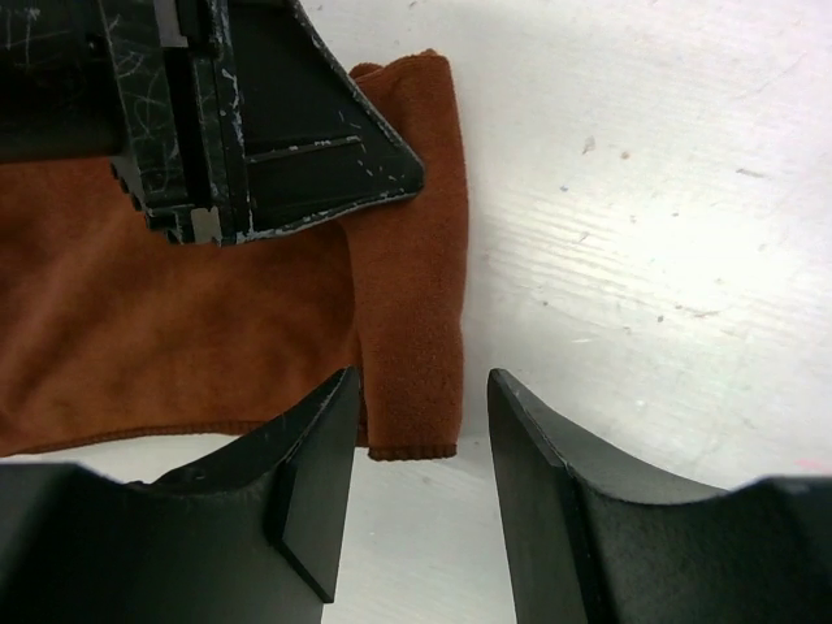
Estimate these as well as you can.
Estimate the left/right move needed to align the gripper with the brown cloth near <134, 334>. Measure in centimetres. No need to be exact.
13 cm to the left

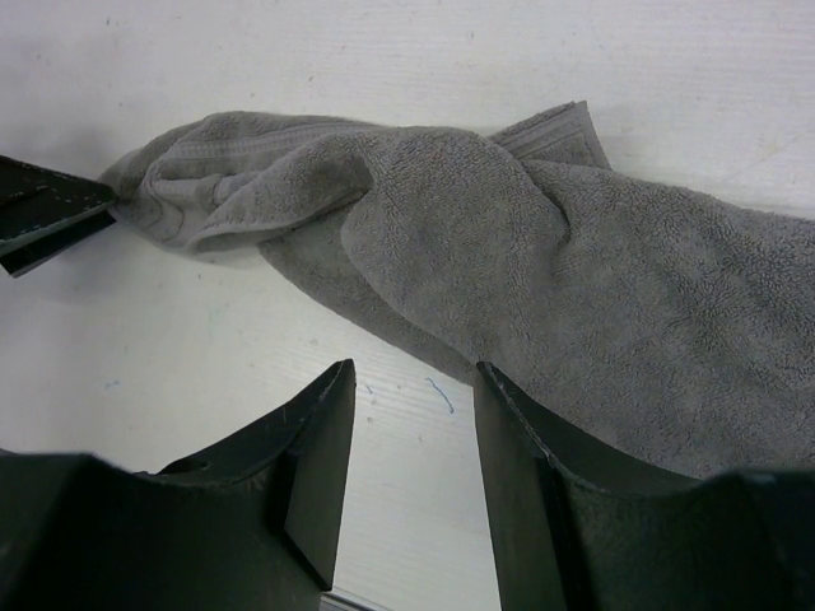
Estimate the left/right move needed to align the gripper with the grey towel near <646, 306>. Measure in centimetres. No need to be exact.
10 cm to the right

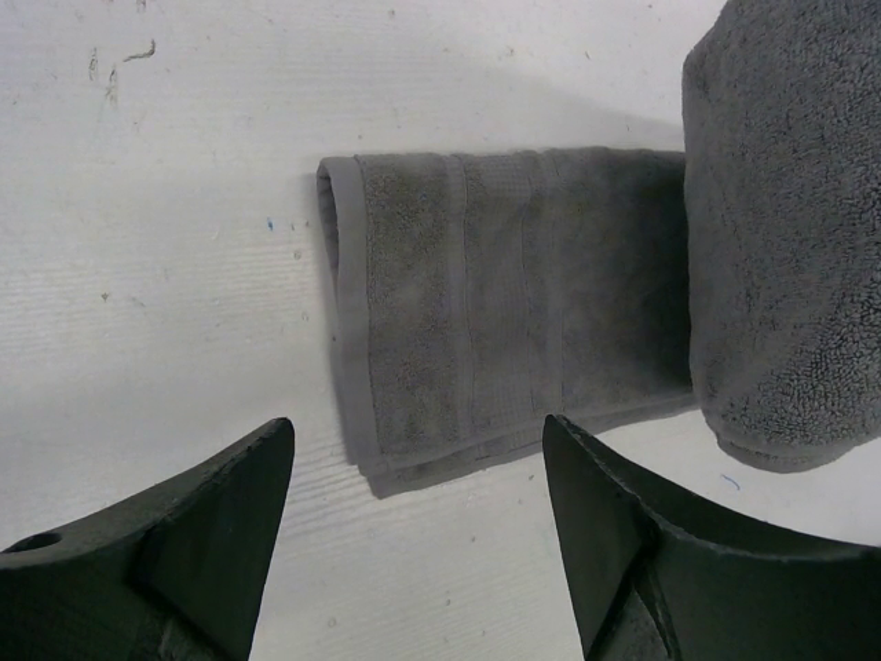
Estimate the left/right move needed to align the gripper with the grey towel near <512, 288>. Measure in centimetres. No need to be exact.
5 cm to the right

